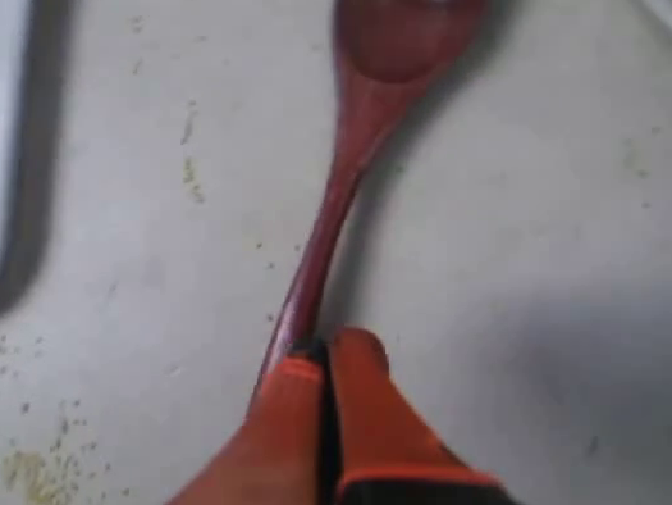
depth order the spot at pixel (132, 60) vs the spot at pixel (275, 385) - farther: The spot at pixel (132, 60).
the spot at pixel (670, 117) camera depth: 170 mm.
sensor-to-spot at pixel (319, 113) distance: 181 mm.
